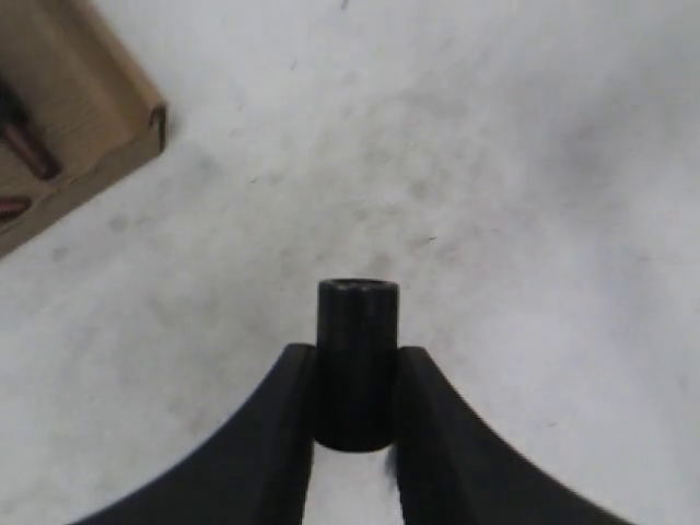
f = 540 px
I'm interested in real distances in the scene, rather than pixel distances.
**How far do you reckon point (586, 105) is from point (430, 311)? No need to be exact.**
175 mm

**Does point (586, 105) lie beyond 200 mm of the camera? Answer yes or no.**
yes

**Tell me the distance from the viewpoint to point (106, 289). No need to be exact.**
254 mm

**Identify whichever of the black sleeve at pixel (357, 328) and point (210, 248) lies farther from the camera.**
point (210, 248)

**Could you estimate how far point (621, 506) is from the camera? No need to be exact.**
294 mm

